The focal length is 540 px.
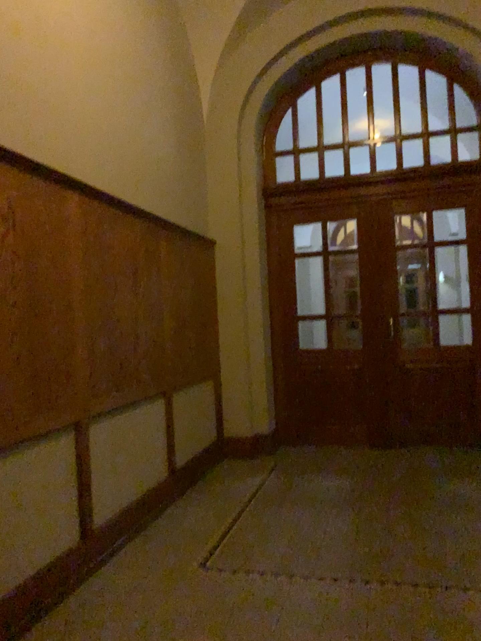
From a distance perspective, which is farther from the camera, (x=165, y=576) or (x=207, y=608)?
(x=165, y=576)

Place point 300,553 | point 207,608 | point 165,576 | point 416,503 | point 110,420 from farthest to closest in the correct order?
point 416,503, point 110,420, point 300,553, point 165,576, point 207,608

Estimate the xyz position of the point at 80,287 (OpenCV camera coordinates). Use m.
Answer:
(-0.92, -0.15, 3.11)

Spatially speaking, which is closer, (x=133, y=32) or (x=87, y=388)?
(x=87, y=388)

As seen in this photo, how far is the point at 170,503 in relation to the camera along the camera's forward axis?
4.18 meters

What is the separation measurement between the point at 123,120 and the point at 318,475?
131 inches

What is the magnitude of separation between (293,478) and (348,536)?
131 cm

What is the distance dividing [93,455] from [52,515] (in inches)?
18.2

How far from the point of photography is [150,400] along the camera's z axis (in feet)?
13.1

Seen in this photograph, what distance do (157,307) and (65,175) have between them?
4.53 feet

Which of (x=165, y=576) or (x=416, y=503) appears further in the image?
(x=416, y=503)

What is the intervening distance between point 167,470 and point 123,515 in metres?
0.77

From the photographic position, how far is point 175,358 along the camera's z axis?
14.6 feet

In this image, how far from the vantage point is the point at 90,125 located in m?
3.38

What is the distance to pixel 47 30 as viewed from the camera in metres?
2.97

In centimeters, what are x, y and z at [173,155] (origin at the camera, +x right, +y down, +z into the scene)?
(-59, -141, 480)

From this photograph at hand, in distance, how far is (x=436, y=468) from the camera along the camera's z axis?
4.81 meters

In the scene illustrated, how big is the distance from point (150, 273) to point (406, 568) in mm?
2582

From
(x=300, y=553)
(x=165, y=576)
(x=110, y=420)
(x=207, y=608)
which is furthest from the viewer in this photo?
(x=110, y=420)

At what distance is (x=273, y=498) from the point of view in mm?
4199

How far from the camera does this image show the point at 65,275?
9.75ft

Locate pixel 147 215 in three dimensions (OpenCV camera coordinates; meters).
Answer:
(-0.69, -0.74, 4.07)

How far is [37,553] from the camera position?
2682mm
